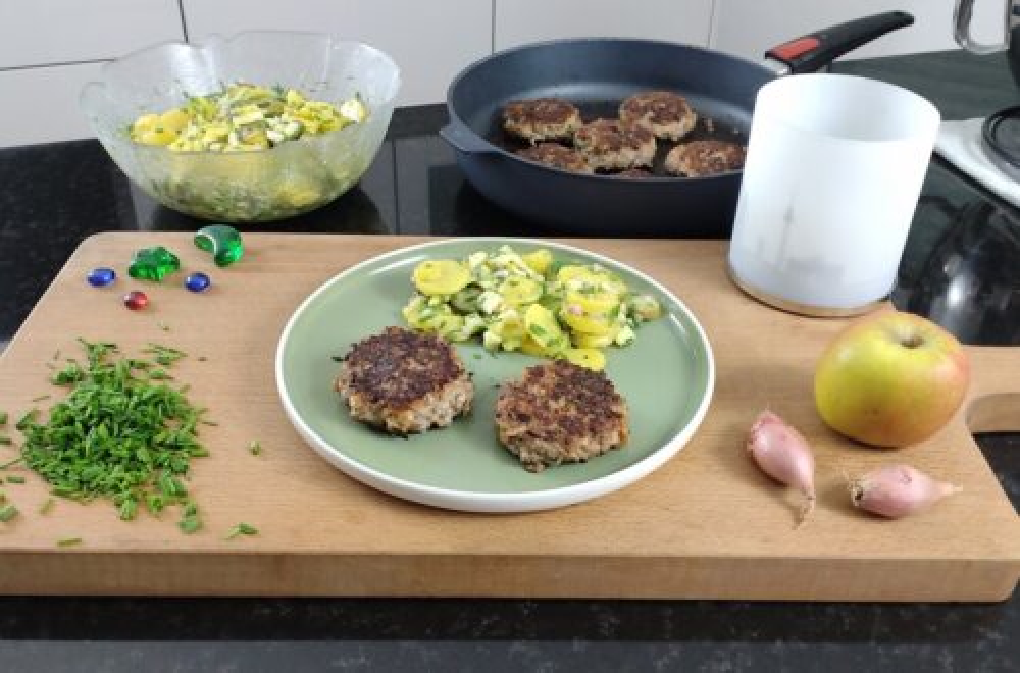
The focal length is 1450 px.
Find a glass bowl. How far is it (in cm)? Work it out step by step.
Position in the image: (247, 170)
Edges: (92, 125), (390, 117)
Size in the image = √((390 − 92)² + (125 − 117)²) = 298 px
Actual size ≈ 19.9 cm
Distance from the camera = focal length × actual size / size in the image = 1450 × 19.9 / 298 = 96.8 cm
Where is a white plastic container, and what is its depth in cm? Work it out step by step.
Position in the image: (829, 192)
Edges: (790, 308), (865, 80)
Size in the image = √((865 − 790)² + (308 − 80)²) = 240 px
Actual size ≈ 14.2 cm
Distance from the camera = focal length × actual size / size in the image = 1450 × 14.2 / 240 = 85.8 cm
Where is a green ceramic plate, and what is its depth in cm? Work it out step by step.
Position in the image: (472, 439)
Edges: (276, 378), (704, 410)
Size in the image = √((704 − 276)² + (410 − 378)²) = 429 px
Actual size ≈ 23.2 cm
Distance from the camera = focal length × actual size / size in the image = 1450 × 23.2 / 429 = 78.4 cm
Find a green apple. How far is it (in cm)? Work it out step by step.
Position in the image: (890, 380)
Edges: (814, 398), (965, 361)
Size in the image = √((965 − 814)² + (398 − 361)²) = 155 px
Actual size ≈ 8.1 cm
Distance from the camera = focal length × actual size / size in the image = 1450 × 8.1 / 155 = 75.8 cm
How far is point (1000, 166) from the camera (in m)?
1.054
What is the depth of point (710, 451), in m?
0.769
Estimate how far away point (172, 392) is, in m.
0.787
